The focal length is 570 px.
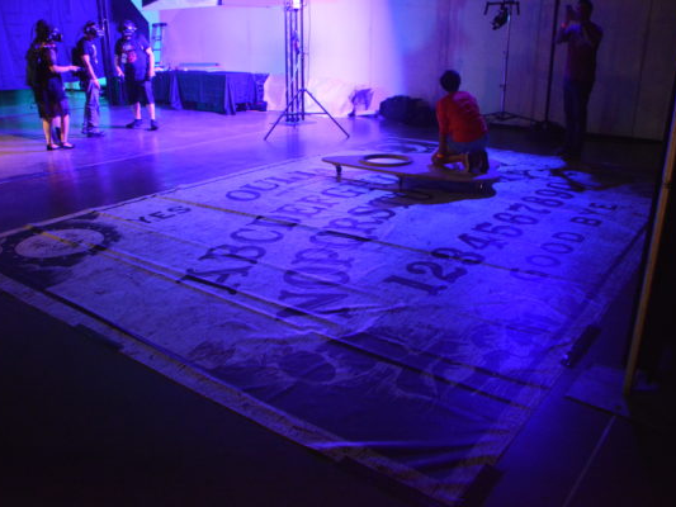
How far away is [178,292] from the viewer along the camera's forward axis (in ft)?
10.4

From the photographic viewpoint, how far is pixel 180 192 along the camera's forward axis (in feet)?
17.2

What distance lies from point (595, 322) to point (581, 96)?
4.17m

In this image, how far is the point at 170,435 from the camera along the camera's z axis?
2.05 m

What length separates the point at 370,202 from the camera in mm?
4897

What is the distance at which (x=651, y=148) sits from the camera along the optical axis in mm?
7321

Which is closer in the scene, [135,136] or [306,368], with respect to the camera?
[306,368]

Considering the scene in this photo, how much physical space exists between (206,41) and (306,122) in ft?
14.1

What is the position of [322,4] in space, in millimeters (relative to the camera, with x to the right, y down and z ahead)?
(-281, -4574, 10473)

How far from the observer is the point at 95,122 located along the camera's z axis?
814cm

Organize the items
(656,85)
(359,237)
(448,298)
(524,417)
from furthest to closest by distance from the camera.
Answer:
(656,85) > (359,237) > (448,298) > (524,417)

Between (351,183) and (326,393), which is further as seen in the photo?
(351,183)

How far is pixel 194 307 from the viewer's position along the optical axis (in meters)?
2.99

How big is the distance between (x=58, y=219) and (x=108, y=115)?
255 inches

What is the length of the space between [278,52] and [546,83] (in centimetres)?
531

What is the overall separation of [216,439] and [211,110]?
9.44 metres

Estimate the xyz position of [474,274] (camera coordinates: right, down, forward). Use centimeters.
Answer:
(81, 12, 339)

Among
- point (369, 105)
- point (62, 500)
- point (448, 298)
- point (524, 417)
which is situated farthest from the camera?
point (369, 105)

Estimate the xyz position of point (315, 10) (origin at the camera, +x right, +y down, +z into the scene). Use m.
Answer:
(-0.43, -4.51, 10.59)

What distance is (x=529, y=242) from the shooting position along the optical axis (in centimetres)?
392

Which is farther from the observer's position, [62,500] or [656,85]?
[656,85]

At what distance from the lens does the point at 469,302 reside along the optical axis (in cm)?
304

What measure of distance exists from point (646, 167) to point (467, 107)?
8.02 feet
